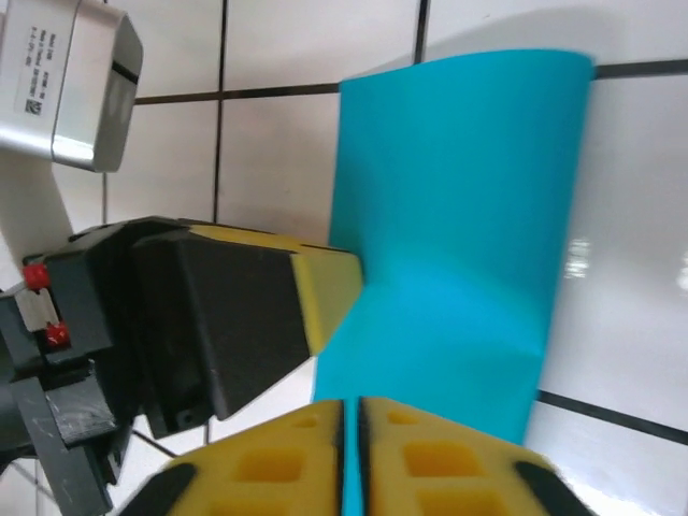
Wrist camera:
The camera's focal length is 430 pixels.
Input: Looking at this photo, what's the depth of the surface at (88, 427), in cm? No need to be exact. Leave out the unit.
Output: 10
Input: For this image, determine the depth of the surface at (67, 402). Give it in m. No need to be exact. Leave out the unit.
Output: 0.10
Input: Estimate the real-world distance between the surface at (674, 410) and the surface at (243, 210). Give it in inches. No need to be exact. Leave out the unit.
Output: 7
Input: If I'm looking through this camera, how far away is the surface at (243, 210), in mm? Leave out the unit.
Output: 199
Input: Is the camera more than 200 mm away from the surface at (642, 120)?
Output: no
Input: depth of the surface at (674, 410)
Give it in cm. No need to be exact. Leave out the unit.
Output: 12
